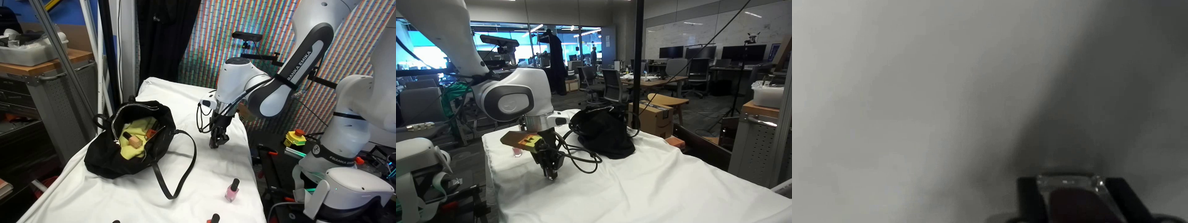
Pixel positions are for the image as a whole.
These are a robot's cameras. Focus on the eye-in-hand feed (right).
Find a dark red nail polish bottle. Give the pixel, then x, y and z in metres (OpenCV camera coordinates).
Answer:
(1079, 208), at (0.029, 0.032, 0.138)

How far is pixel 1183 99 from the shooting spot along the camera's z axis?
0.537 feet

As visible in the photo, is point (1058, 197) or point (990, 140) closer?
point (1058, 197)

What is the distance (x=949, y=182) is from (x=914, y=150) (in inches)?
0.77

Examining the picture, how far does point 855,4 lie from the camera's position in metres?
0.163

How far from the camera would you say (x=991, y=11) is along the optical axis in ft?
0.527

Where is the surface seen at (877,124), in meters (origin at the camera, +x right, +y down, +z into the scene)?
(-0.045, 0.005, 0.173)

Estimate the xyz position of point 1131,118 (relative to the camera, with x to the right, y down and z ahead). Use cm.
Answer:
(5.4, 0.3, 16.6)

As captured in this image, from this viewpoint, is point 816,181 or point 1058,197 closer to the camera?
point 1058,197

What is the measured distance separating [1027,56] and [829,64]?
7.6cm

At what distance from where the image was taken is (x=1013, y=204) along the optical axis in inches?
7.00

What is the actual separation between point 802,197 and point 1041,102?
10.9cm

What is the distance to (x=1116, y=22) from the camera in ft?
0.520

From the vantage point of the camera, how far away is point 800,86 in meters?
0.171

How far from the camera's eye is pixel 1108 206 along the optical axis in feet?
0.461

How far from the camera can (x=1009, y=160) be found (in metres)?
0.173

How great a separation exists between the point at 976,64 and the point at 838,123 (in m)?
0.061
